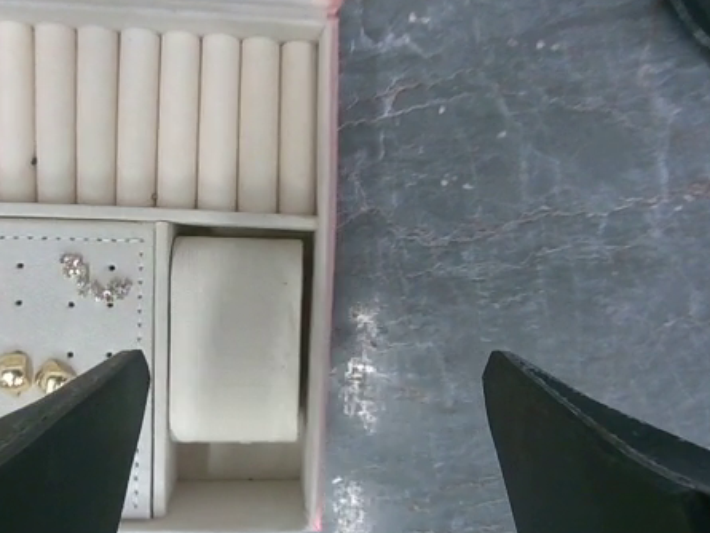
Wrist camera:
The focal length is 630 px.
**Question:** Tell me if the spot at pixel (131,500) is farther away than the spot at pixel (613,299). Format: JSON
**Answer:** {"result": false}

**Question:** I'm wondering how far the spot at pixel (613,299) is from the spot at pixel (704,259). Report lengths in cm. Format: JSON
**Answer:** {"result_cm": 5.0}

**Question:** Please tell me the depth of the spot at pixel (169,147) as seen from the camera. Report lengths in cm. Format: JSON
**Answer:** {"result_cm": 20.5}

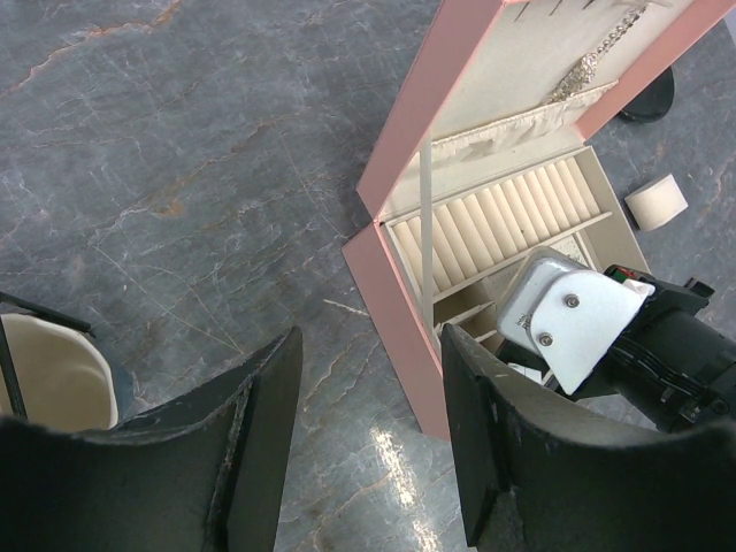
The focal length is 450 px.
**Question:** Tell me if the spot at pixel (200,464) is farther away than the spot at pixel (350,25). Format: JSON
**Answer:** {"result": false}

**Question:** I'm wondering how far the spot at pixel (155,147) is from the spot at pixel (247,31). Report lengths in cm. Format: JSON
**Answer:** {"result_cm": 13.6}

**Question:** Please tell me the depth of the spot at pixel (290,138) as seen from the camera. Report lengths in cm. Format: JSON
**Answer:** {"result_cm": 38.6}

